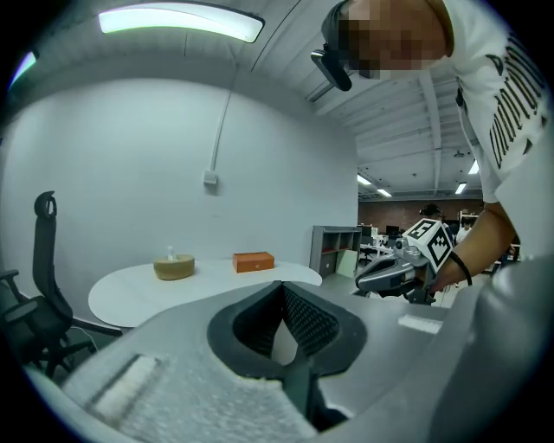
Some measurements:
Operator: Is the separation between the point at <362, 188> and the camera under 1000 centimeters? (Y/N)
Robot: Y
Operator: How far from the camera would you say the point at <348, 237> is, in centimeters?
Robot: 158.1 centimeters
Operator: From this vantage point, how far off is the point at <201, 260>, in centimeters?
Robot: 82.8 centimeters
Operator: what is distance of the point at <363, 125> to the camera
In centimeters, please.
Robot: 154.3 centimeters
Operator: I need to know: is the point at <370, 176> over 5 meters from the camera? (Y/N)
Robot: N
